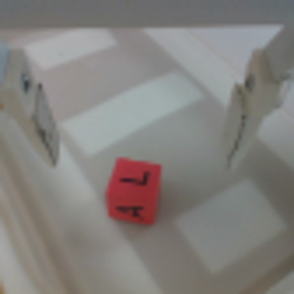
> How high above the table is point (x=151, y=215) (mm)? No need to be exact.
approx. 17 millimeters
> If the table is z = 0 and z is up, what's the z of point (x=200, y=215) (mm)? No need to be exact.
approx. 0 millimeters
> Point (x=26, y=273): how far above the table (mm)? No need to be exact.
approx. 90 millimeters
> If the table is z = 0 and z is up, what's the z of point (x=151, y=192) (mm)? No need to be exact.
approx. 37 millimeters
